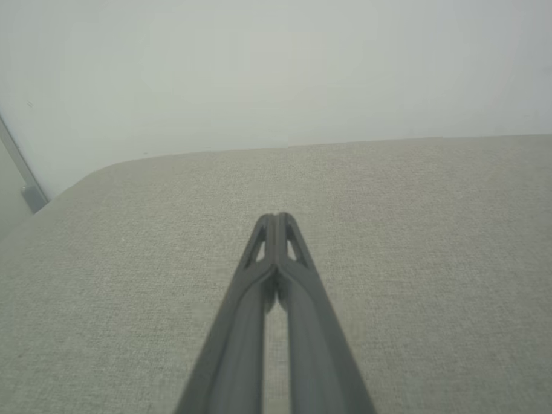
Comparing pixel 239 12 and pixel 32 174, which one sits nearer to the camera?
pixel 239 12

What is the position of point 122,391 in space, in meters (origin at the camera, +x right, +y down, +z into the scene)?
(-0.100, 0.121, 0.194)

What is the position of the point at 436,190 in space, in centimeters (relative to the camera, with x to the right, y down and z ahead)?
(18.1, -1.9, 32.4)

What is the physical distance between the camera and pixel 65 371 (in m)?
0.21

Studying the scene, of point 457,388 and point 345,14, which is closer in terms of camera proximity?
point 457,388

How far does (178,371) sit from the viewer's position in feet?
0.66

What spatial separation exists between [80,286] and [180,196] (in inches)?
5.94

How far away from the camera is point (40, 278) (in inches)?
11.37

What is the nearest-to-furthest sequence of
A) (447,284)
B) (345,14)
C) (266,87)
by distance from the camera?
(447,284)
(345,14)
(266,87)

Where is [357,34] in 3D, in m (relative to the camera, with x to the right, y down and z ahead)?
(0.160, -0.342, 0.565)

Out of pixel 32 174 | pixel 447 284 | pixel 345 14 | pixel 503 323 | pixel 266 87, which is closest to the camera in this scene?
pixel 503 323

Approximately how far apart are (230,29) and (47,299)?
0.55 m

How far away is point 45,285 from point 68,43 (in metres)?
0.58

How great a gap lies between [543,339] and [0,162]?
41.24 inches

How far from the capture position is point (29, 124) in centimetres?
73.7

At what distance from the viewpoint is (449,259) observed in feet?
0.79

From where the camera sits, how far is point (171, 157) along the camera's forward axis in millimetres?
524

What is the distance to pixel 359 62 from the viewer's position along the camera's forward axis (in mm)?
593

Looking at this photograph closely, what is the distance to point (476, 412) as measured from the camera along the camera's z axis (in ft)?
0.53

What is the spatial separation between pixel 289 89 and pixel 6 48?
633 millimetres

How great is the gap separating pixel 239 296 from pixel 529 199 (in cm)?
35.3

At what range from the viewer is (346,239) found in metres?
0.28

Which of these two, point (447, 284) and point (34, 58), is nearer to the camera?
point (447, 284)
